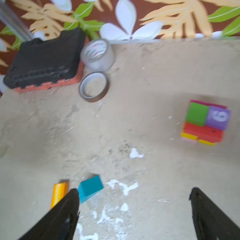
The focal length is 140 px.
gripper pushed 20 cm where it points... still short of the purple cube at (219, 117)?
Options: No | Yes

No

The gripper needs to line up with the green block at (196, 114); what side-to-side move does that take?
Options: 10.6 cm left | 10.6 cm right

10.6 cm right

Is the separation between the tower at (204, 122) and the tool tip below 33 cm?
Options: Yes | No

Yes

Where does the purple cube at (219, 117) sit, left or right, with respect to the gripper?
Options: right | left

right

In the approach direction, what's the distance between the fingertips and the green block at (196, 114)?
Options: 14.0 cm | 3.4 cm | 6.9 cm

14.0 cm

